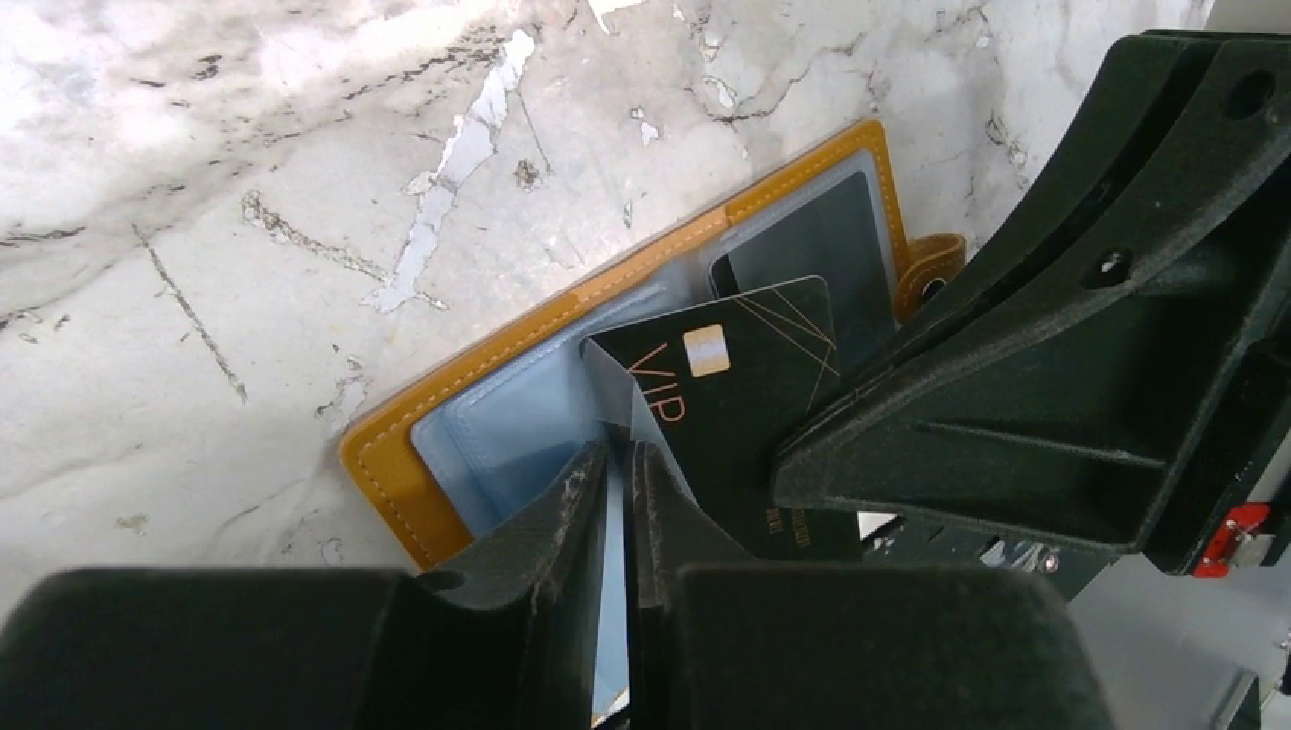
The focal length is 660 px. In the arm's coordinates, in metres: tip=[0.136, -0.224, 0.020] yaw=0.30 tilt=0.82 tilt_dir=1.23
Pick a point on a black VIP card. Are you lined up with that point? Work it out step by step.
Black VIP card: at (728, 361)
Where the gripper would land, going straight down: (595, 441)
Offset right in the image: about 0.023 m
Offset up in the image: about 0.021 m
Image right, in the arm's axes = (cos(yaw), sin(yaw)) = (cos(0.30), sin(0.30)) = (0.955, 0.296)
Image up, in the arm's axes = (-sin(yaw), cos(yaw)) = (-0.296, 0.955)
Move = offset right * image right + offset up * image up = 0.023 * (0.955, 0.296) + 0.021 * (-0.296, 0.955) = (0.016, 0.027) m
Target = tip + move = (0.136, -0.224) + (0.016, 0.027) = (0.152, -0.197) m
Length of the move = sqrt(0.016^2 + 0.027^2) = 0.031 m
Lined up (within 0.02 m)? 0.031 >= 0.02, so no
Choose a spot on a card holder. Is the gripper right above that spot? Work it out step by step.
Card holder: at (481, 396)
Where the gripper would land, going straight down: (595, 441)
Offset right in the image: about -0.028 m
Offset up in the image: about 0.017 m
Image right, in the arm's axes = (cos(yaw), sin(yaw)) = (cos(0.30), sin(0.30)) = (0.955, 0.296)
Image up, in the arm's axes = (-sin(yaw), cos(yaw)) = (-0.296, 0.955)
Move = offset right * image right + offset up * image up = -0.028 * (0.955, 0.296) + 0.017 * (-0.296, 0.955) = (-0.032, 0.008) m
Target = tip + move = (0.136, -0.224) + (-0.032, 0.008) = (0.104, -0.216) m
Length of the move = sqrt((-0.032)^2 + 0.008^2) = 0.033 m
Lined up (within 0.02 m)? 0.033 >= 0.02, so no
